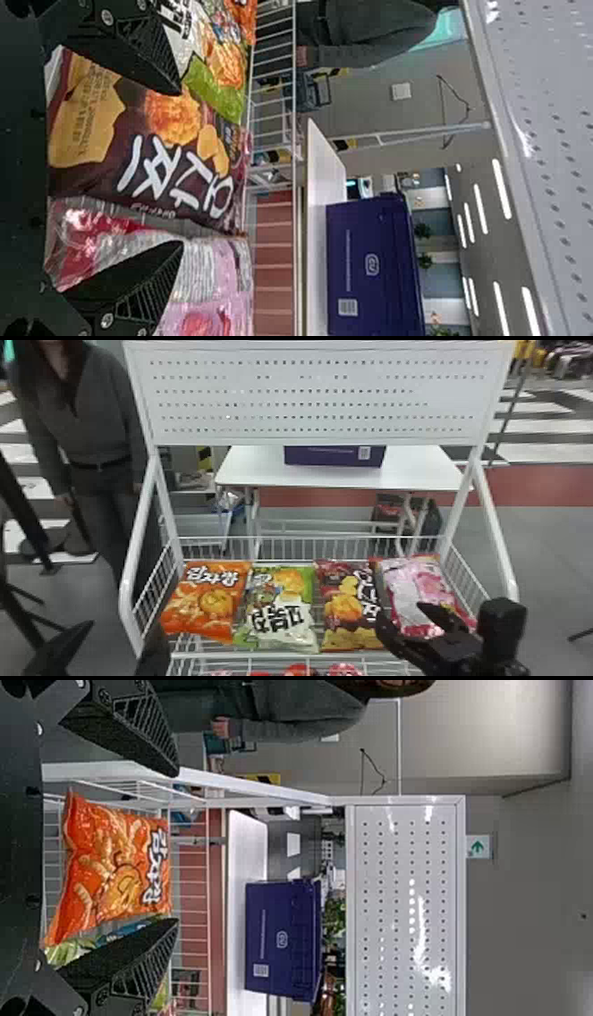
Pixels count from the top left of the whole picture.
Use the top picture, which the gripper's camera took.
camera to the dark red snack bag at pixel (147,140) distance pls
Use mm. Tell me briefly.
248 mm.
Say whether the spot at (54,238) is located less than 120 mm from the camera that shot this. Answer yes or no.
No.
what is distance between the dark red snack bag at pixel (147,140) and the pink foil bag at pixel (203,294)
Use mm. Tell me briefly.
I'd say 139 mm.
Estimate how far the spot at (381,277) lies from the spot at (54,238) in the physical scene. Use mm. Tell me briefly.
~1057 mm
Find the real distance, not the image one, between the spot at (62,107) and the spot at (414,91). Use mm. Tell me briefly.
2252 mm
